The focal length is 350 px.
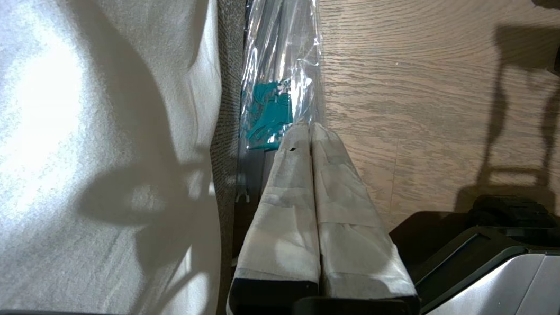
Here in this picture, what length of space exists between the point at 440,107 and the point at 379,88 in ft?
0.352

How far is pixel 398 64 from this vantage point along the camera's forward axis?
0.561 metres

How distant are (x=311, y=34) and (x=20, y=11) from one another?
48.6cm

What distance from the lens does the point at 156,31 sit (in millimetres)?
162

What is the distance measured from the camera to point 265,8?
0.502 m

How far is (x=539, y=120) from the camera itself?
1.867 feet

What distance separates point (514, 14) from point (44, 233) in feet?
2.229

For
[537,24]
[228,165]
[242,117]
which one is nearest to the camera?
[228,165]

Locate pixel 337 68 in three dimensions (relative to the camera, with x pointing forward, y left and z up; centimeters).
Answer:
(56.3, -9.4, 14.6)

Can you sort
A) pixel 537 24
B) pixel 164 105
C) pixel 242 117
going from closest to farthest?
pixel 164 105 < pixel 242 117 < pixel 537 24

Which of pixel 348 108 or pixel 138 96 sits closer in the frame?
pixel 138 96

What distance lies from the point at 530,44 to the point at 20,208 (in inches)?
27.21

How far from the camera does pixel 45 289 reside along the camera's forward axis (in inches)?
3.63

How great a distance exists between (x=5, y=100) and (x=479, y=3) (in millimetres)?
647

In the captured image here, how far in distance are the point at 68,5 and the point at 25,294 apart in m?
0.077

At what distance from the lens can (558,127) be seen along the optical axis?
570 mm

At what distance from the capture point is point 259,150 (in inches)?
19.08

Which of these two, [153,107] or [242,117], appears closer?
[153,107]

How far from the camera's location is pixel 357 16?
0.551 metres

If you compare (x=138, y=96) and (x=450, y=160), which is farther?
(x=450, y=160)

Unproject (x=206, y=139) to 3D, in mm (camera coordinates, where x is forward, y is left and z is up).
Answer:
(208, 45, 11)

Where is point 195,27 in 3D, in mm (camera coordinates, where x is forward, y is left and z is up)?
(197, 49, 75)

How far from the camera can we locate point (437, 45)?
55.5cm
